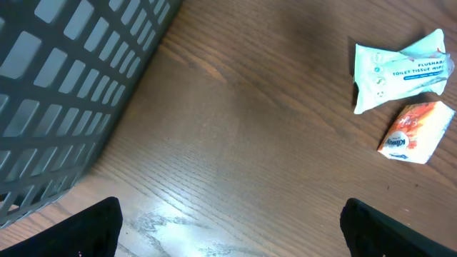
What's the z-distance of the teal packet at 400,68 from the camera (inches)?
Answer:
~10.8 in.
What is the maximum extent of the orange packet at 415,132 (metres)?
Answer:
~0.077 m.
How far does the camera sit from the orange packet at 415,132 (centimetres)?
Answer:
~26.7 cm.
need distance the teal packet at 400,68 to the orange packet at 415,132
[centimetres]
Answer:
~7.8 cm.
